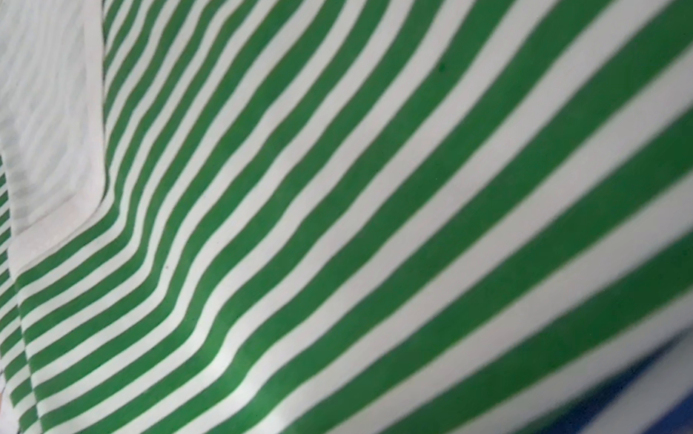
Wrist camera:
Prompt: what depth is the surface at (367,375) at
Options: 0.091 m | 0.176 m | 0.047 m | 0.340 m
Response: 0.091 m

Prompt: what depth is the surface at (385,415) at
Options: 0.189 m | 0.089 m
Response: 0.089 m

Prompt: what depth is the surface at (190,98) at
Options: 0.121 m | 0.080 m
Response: 0.121 m

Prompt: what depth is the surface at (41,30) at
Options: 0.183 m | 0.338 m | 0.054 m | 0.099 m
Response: 0.183 m

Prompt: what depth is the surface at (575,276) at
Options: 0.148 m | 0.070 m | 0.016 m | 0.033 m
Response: 0.070 m

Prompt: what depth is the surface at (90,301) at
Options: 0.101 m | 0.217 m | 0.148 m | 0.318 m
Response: 0.148 m

